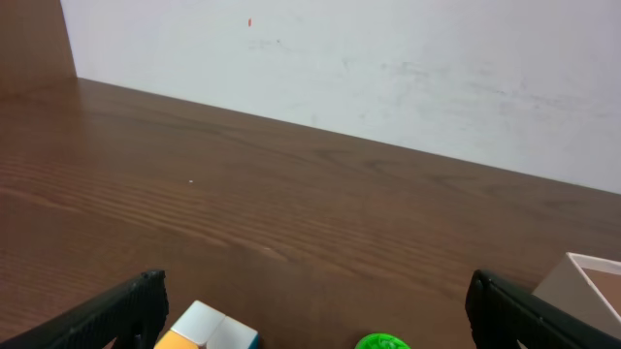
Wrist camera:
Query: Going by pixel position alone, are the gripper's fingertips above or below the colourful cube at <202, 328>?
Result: In the image, the gripper's fingertips are above the colourful cube at <202, 328>.
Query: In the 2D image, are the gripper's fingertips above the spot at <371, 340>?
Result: Yes.
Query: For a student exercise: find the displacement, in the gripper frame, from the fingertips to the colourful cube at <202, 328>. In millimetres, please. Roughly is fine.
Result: Reaching the colourful cube at <202, 328> means the fingers travel 69 mm to the left, 101 mm down and 63 mm forward.
